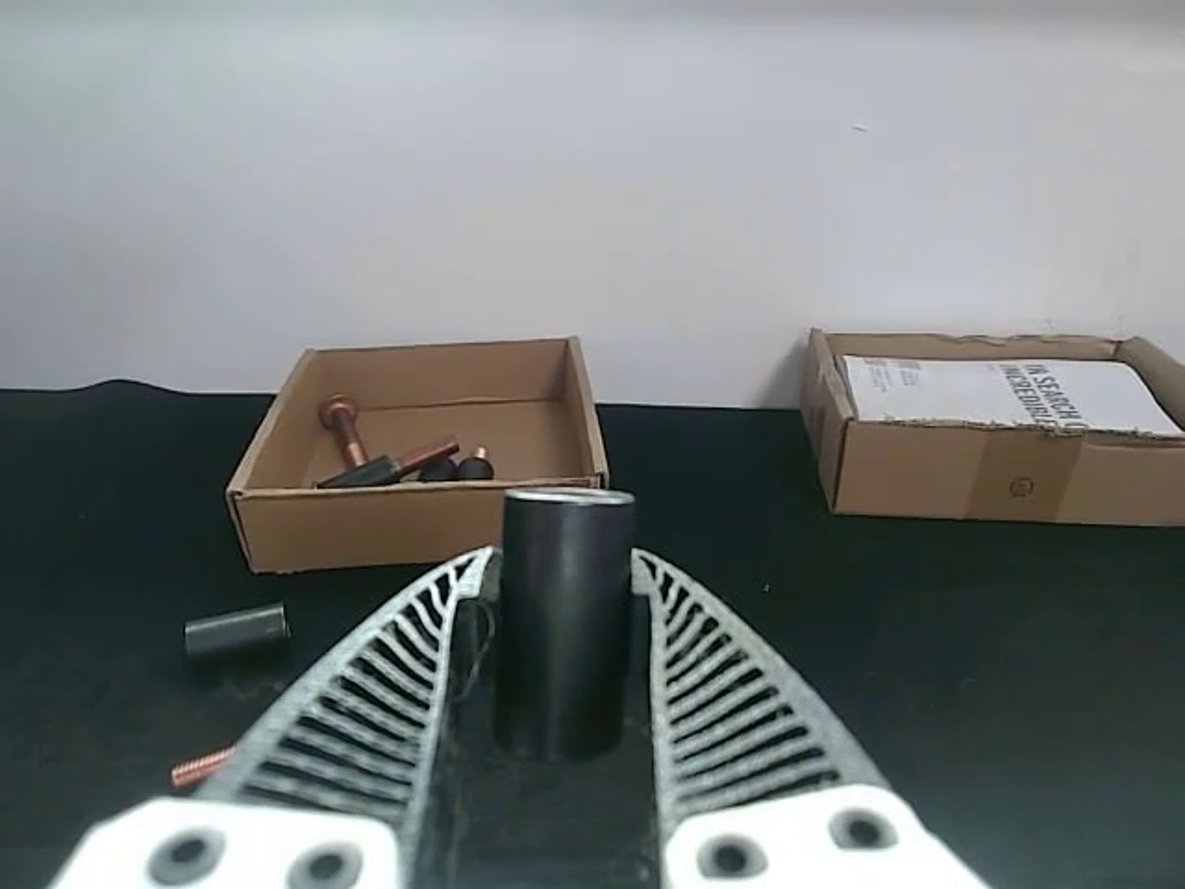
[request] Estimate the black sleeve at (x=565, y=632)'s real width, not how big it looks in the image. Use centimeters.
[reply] The real-world width of the black sleeve at (x=565, y=632) is close to 1.9 cm.
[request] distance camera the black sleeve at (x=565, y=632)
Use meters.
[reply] The black sleeve at (x=565, y=632) has a depth from the camera of 0.119 m.
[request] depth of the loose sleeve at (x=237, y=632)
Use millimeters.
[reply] The camera is separated from the loose sleeve at (x=237, y=632) by 320 mm.
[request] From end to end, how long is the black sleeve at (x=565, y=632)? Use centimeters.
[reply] At its longest, the black sleeve at (x=565, y=632) measures roughly 3.8 cm.
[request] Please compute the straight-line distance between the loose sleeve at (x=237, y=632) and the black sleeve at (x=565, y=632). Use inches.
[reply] The loose sleeve at (x=237, y=632) and the black sleeve at (x=565, y=632) sit about 9.6 in from each other.
